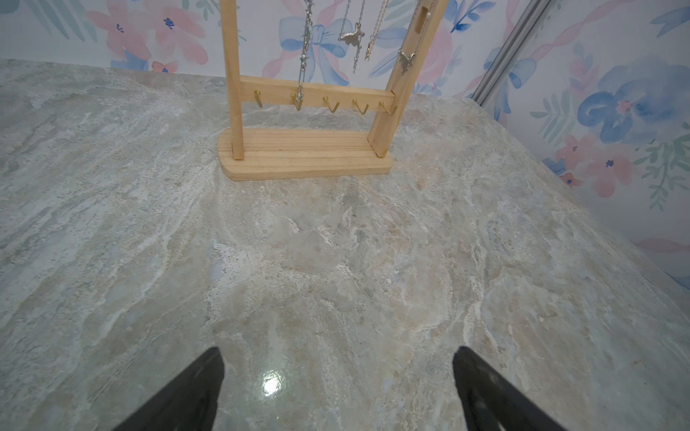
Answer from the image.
[request] For the jewelry display stand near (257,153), what's the left/right correction for the gripper (inches)? Round it.
[reply] 4in left.
[request] If the end effector travels 7.6in straight along where it's pointed, does it stop short of the jewelry display stand?
[reply] Yes.
